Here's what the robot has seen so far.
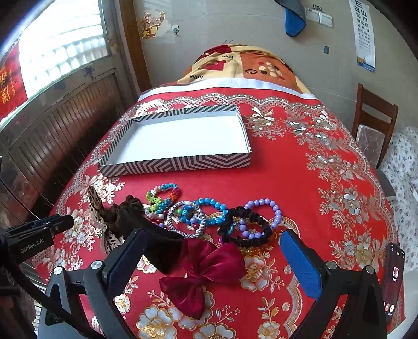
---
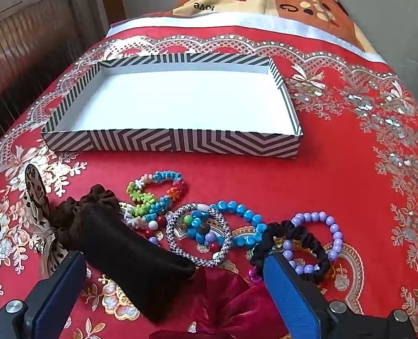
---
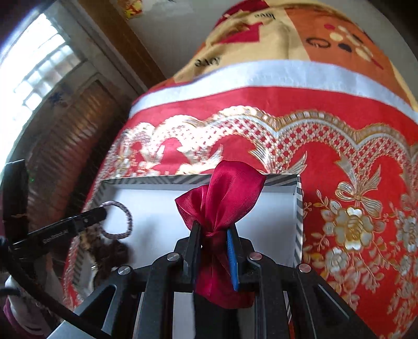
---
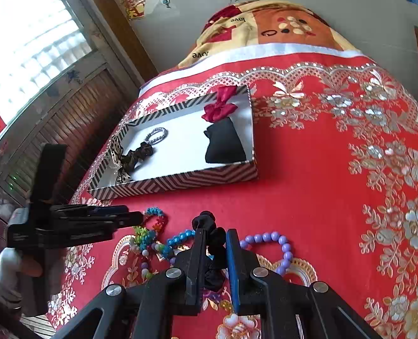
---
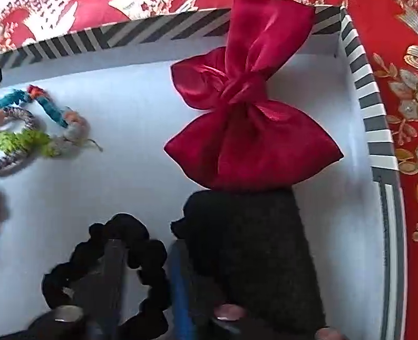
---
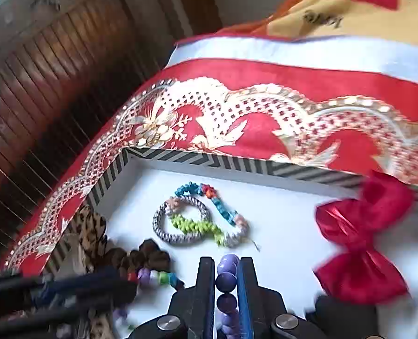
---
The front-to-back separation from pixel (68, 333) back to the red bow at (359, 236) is 85 millimetres.
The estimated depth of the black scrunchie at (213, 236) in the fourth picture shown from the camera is 119 millimetres.
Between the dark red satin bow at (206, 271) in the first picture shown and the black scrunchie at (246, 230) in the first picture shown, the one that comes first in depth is the dark red satin bow.
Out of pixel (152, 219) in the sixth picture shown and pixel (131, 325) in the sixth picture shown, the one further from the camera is pixel (152, 219) in the sixth picture shown.
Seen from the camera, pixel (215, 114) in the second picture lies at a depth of 344 millimetres.
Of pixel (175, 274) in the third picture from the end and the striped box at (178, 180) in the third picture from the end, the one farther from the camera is the striped box at (178, 180) in the third picture from the end.
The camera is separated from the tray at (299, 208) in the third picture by 120 millimetres.
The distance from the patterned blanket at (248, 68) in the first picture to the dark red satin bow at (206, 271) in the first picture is 726 millimetres.
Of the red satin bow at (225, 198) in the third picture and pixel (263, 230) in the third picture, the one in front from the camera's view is the red satin bow at (225, 198) in the third picture.
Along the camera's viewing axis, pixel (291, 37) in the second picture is 475 millimetres out.
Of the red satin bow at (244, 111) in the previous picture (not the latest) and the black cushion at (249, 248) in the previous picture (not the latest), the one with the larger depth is the red satin bow.
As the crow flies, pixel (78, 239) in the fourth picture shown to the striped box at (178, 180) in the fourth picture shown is 156 millimetres.
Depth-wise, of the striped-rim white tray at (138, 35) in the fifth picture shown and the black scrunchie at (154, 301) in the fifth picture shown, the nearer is the black scrunchie.
